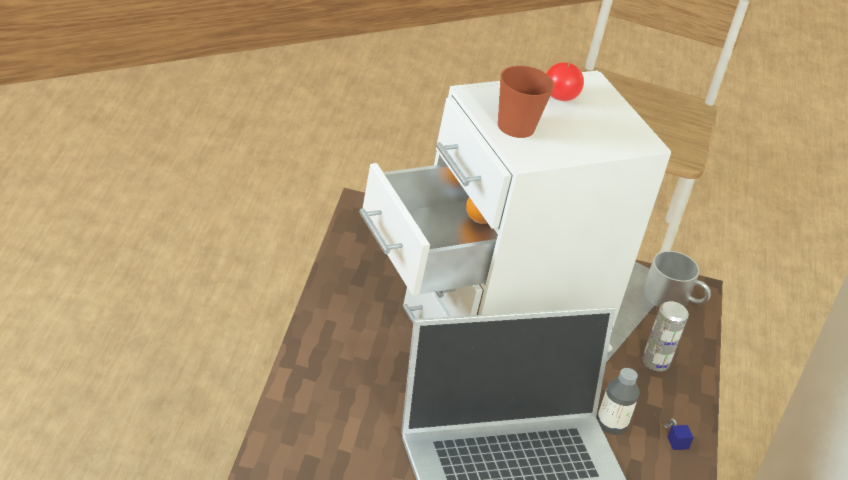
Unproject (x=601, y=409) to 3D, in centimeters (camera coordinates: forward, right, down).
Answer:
(254.3, 31.0, 29.6)

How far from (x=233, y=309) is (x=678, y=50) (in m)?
2.354

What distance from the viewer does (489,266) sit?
239.5 cm

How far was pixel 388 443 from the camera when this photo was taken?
244.4 cm

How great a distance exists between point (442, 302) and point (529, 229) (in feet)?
0.926

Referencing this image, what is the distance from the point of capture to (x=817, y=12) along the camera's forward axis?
19.821 ft

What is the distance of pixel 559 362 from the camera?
248.1cm

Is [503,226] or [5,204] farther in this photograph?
[5,204]

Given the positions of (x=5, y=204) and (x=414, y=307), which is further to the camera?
(x=5, y=204)

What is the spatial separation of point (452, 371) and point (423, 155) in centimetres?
240.0

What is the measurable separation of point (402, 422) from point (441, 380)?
0.101 meters

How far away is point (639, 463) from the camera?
250.5 cm

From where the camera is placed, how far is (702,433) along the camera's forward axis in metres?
2.589

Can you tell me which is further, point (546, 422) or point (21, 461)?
point (21, 461)

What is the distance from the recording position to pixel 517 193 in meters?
2.287

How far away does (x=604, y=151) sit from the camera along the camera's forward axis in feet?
7.708

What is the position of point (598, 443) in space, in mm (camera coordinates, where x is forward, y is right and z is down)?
(2509, 301, 351)

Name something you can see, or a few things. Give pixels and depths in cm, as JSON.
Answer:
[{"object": "can", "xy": [665, 336], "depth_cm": 264.0}, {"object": "bottle", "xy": [619, 402], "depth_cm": 250.2}]
